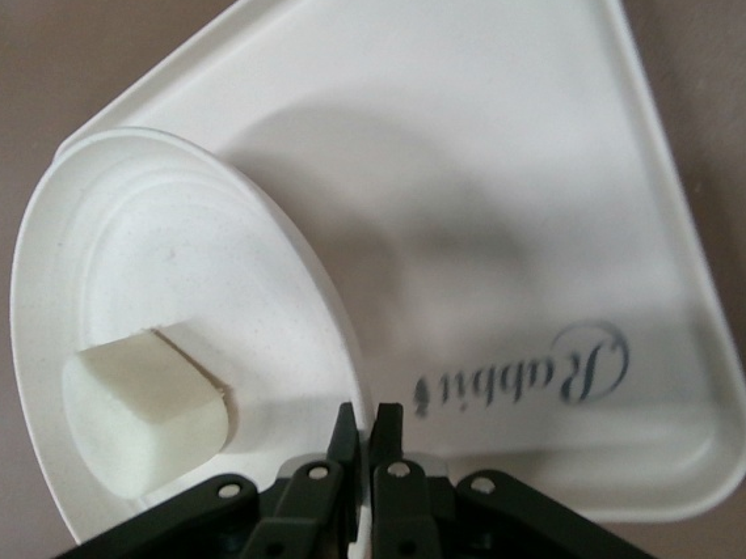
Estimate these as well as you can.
1. Would the bun go between two walls 10 cm apart? (yes/no)
yes
2. Estimate depth: the bun. A rough figure will do. Tell me briefly.
It's 17 cm away.
